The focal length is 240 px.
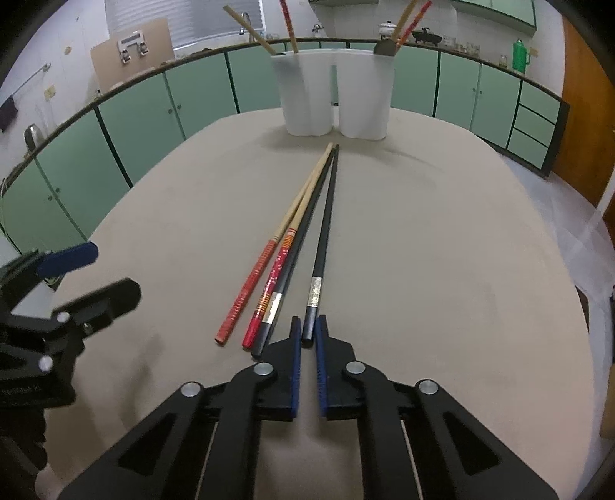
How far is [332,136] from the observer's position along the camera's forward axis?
0.28m

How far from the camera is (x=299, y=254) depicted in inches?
6.20

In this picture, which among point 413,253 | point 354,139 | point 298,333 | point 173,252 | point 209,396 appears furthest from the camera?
point 354,139

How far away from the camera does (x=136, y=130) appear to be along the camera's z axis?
913 millimetres

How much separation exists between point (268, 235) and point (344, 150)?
0.496 ft

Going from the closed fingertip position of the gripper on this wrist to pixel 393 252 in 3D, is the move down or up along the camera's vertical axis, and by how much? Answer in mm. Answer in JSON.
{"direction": "up", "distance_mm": 43}

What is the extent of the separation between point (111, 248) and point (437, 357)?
302 mm

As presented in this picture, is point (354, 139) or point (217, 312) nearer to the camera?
point (217, 312)

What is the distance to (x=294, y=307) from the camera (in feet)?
0.44

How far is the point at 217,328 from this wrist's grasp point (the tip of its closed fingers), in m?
0.05

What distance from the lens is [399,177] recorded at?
0.680ft

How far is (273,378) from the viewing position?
75 mm

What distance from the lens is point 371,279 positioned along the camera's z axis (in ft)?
0.46

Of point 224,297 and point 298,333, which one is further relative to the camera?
point 224,297

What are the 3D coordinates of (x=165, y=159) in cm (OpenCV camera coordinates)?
(-24.1, -17.4, 32.0)

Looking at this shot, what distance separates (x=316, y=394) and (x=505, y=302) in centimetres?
13.4

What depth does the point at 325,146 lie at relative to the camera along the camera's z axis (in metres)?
0.26

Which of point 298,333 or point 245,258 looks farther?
point 245,258

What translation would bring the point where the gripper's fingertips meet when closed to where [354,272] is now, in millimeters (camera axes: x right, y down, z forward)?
(28, -30, 15)

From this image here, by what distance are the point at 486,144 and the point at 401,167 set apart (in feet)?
0.73

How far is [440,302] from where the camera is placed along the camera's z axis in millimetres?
125

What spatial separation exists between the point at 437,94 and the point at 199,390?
7.652 feet

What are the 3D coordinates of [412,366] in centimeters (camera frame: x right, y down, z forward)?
(5.4, 5.4, 10.4)

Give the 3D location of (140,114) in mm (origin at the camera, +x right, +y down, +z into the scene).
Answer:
(-938, -824, 873)

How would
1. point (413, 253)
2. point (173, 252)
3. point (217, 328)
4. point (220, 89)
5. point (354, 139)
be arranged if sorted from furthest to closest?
point (220, 89)
point (354, 139)
point (173, 252)
point (413, 253)
point (217, 328)

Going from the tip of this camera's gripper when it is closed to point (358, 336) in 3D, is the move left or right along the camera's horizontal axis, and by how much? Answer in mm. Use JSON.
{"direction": "right", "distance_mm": 26}

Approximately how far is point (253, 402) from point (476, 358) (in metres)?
0.12
